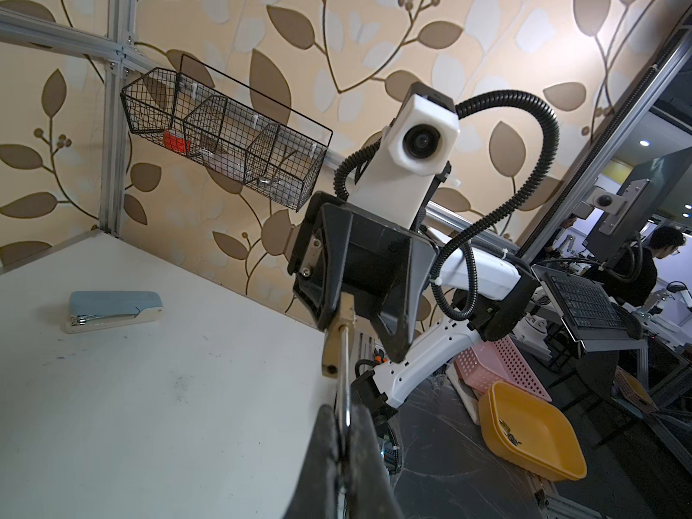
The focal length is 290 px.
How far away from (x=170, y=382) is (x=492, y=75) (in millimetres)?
838

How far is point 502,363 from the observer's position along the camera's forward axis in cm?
103.6

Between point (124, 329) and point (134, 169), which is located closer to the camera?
point (124, 329)

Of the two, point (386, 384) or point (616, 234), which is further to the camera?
point (616, 234)

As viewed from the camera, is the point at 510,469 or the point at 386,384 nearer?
the point at 386,384

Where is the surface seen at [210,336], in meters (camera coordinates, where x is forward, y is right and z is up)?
(0.641, -0.301, -0.160)

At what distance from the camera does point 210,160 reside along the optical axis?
576 millimetres

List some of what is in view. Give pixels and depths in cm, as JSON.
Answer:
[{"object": "blue stapler", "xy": [113, 309], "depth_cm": 54.8}]

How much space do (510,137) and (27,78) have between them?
36.46 inches

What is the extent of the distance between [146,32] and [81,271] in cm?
51.0

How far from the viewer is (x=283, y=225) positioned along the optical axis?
77.4 cm

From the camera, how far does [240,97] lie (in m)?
0.654

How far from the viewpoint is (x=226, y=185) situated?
750mm

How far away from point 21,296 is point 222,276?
1.307 feet

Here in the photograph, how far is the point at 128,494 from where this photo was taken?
0.389 metres

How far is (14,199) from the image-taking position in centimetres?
56.2

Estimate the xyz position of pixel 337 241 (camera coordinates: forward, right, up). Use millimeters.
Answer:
(168, -5, 9)

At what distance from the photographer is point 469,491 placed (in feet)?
1.975
